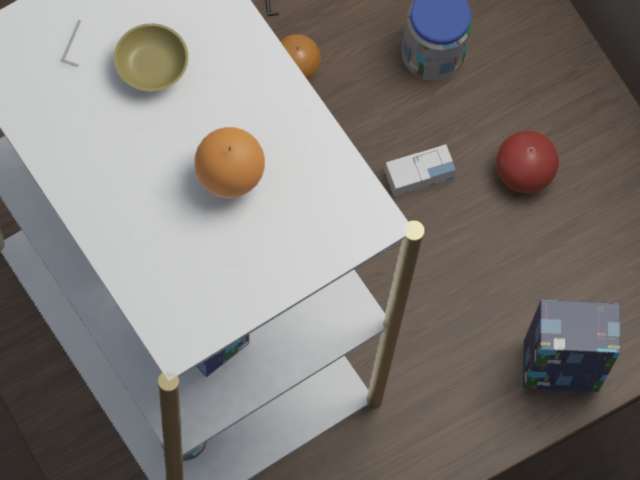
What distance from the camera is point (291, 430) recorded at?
2924mm

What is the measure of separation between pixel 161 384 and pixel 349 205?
0.887 feet

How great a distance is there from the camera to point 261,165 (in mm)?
2326

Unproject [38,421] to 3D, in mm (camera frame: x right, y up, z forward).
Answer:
(-358, -231, 2923)

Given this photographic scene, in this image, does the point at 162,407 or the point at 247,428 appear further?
the point at 247,428

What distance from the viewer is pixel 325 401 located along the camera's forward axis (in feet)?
9.64

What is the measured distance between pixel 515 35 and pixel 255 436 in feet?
2.20

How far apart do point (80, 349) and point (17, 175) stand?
1.107 feet

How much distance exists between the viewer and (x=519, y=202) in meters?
3.05

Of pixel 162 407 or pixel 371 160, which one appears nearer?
pixel 162 407

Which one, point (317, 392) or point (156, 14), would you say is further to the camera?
point (317, 392)

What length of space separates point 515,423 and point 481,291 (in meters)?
0.18

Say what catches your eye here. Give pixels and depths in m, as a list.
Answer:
- bowl (151, 57): 2.408 m

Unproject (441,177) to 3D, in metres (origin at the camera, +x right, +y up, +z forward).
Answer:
(0.161, 0.083, 3.040)

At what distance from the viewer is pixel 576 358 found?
9.306 feet

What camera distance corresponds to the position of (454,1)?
3013 millimetres

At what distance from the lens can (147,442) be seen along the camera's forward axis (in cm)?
291.0

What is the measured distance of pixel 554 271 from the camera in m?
3.02
